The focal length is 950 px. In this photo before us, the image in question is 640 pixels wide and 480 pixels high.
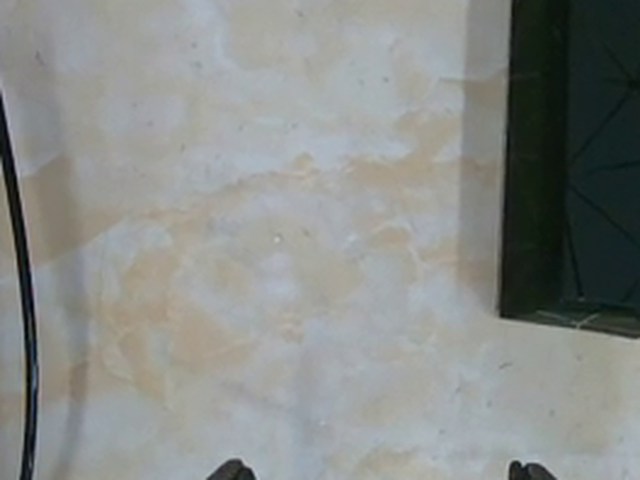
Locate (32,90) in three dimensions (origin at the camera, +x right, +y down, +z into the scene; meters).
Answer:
(-0.081, -0.041, 0.280)

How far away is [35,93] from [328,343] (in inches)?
4.32

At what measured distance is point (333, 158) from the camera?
0.301 meters

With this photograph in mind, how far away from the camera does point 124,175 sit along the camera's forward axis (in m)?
0.281

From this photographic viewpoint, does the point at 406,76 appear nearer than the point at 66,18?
No

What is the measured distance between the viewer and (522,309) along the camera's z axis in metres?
0.289

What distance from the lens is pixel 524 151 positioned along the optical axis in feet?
0.985

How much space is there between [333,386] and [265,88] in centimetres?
9.4

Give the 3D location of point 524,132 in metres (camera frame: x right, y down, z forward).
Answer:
(0.065, -0.034, 0.302)

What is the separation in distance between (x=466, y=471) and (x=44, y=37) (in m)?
0.179

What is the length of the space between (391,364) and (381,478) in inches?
1.38

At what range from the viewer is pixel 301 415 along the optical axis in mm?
279

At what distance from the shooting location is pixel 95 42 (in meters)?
0.288

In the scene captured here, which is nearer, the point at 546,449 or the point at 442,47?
the point at 546,449

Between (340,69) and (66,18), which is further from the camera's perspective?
(340,69)

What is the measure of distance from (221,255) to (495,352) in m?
0.093

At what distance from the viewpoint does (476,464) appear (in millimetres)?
291

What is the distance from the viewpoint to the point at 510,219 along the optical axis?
30.2 cm

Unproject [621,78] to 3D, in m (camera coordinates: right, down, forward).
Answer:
(0.092, -0.049, 0.290)

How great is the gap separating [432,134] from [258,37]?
6.3 cm

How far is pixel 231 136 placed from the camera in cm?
29.3
